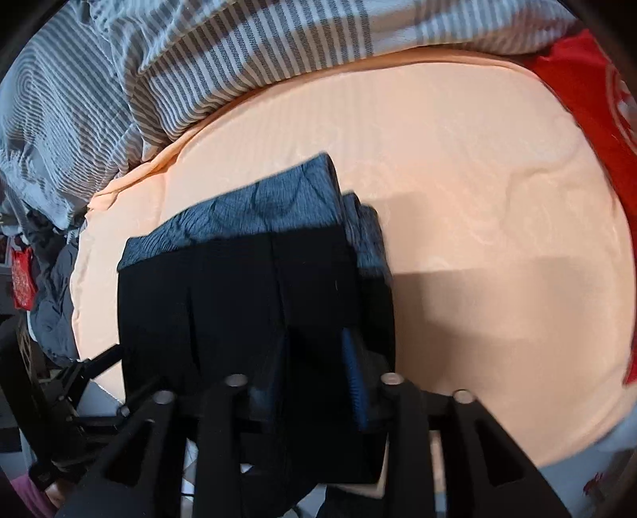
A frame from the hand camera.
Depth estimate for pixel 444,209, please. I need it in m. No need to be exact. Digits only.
0.17

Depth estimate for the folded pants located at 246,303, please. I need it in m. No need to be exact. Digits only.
0.14

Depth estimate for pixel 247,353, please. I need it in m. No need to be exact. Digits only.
0.13

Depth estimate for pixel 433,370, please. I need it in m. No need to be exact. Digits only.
0.16

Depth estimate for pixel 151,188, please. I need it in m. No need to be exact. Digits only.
0.37

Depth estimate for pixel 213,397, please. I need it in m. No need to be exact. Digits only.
0.06

